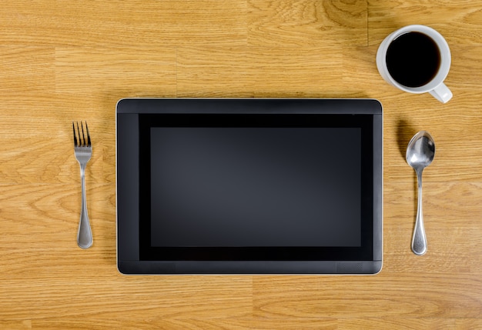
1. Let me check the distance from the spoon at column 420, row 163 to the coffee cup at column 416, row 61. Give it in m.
0.148 m
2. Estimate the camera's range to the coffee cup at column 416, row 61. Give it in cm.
72.6 cm
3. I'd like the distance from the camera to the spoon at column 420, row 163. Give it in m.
0.768 m
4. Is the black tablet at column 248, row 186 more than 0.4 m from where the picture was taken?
Yes
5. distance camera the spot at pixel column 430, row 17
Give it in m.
0.772 m
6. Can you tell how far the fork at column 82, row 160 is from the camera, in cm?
76.5 cm
